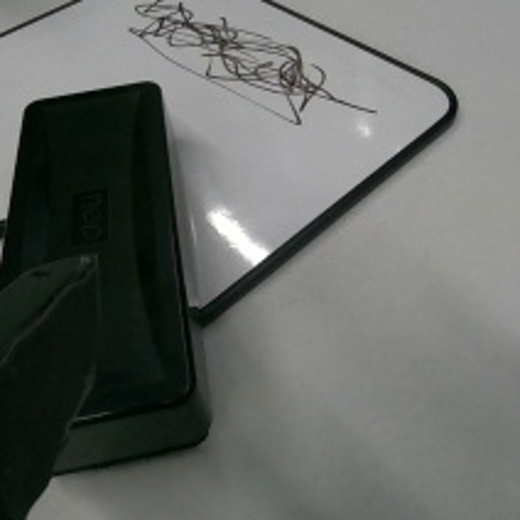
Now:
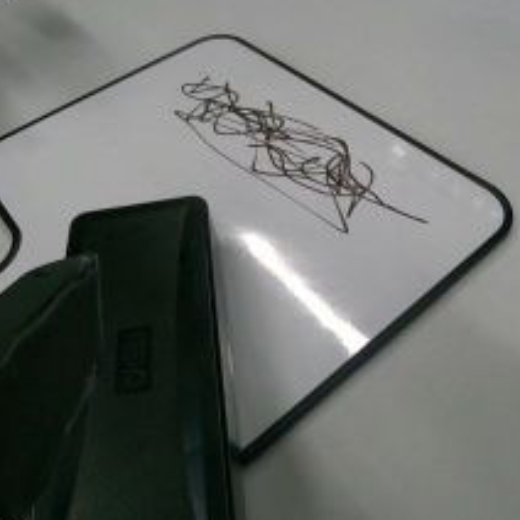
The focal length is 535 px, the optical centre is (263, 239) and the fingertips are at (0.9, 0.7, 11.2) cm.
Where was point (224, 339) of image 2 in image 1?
[180, 208]
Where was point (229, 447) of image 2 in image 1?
[188, 310]
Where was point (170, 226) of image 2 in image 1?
[124, 106]
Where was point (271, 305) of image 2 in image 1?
[227, 186]
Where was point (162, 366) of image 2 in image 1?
[118, 222]
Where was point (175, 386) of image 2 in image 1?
[132, 236]
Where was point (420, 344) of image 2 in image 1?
[372, 213]
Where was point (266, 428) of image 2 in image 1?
[224, 288]
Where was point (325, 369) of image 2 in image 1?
[281, 235]
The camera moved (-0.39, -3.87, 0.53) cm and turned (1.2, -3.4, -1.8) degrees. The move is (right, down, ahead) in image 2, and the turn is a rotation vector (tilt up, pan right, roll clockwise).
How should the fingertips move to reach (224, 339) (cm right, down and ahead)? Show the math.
In image 1: (180, 208)
Lens distortion: small
With the camera's turn undone = (180, 208) rotated by (-1.2, 3.4, 1.8) degrees = (213, 217)
Shift in y = 217 − 339 = -122 px
Pixels from centre = 217 − 239 = -22 px
Depth = (focal length × move down − pixels from centre × move ahead) / shift = (535 × (-3.87) − (-22) × 0.53) / (-122) = (-2070.45 − (-11.66)) / (-122) = -2058.79 / (-122) = 16.9 cm
Right of the camera = (x − centre x) × depth / focal length = (224 − 263) × 16.9 / 535 = -1.2 cm
Down from the camera = (y − centre y) × depth / focal length = (339 − 239) × 16.9 / 535 = 3.2 cm
Offset = (right, down, depth) − fingertips = (-1.2, 3.2, 16.9) − (0.9, 0.7, 11.2) = (-2.1, 2.5, 5.7) cm
Between the fingers? no
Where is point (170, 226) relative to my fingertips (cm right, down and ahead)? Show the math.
In image 1: (124, 106)
Lens distortion: small
With the camera's turn undone = (124, 106) rotated by (-1.2, 3.4, 1.8) degrees = (162, 116)
Shift in y = 116 − 226 = -110 px
Pixels from centre = 116 − 239 = -123 px
Depth = (focal length × move down − pixels from centre × move ahead) / shift = (535 × (-3.87) − (-123) × 0.53) / (-110) = (-2070.45 − (-65.19)) / (-110) = -2005.26 / (-110) = 18.2 cm
Right of the camera = (x − centre x) × depth / focal length = (170 − 263) × 18.2 / 535 = -3.2 cm
Down from the camera = (y − centre y) × depth / focal length = (226 − 239) × 18.2 / 535 = -0.4 cm
Offset = (right, down, depth) − fingertips = (-3.2, -0.4, 18.2) − (0.9, 0.7, 11.2) = (-4.1, -1.1, 7.0) cm
Between the fingers? no
